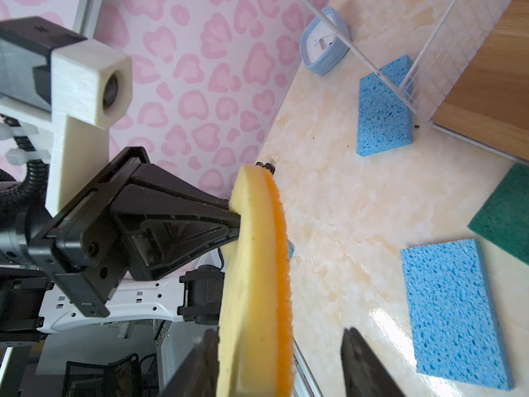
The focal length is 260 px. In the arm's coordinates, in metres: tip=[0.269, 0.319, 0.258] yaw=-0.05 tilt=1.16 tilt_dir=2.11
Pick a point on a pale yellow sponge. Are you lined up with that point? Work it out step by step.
Pale yellow sponge: pixel (255, 330)
Going straight down, the gripper lands at: (279, 343)
Offset right in the image ≈ -0.006 m
Offset up in the image ≈ 0.004 m
Image right, in the arm's axes = (cos(yaw), sin(yaw)) = (cos(-0.05), sin(-0.05)) = (0.999, -0.050)
Image up, in the arm's axes = (-sin(yaw), cos(yaw)) = (0.050, 0.999)
Move = offset right × image right + offset up × image up = -0.006 × (0.999, -0.050) + 0.004 × (0.050, 0.999) = (-0.006, 0.004) m
Target = tip + move = (0.269, 0.319) + (-0.006, 0.004) = (0.263, 0.323) m
Distance to move = √((-0.006)² + 0.004²) = 0.007 m
Lined up (within 0.02 m)? 0.007 < 0.02, so yes
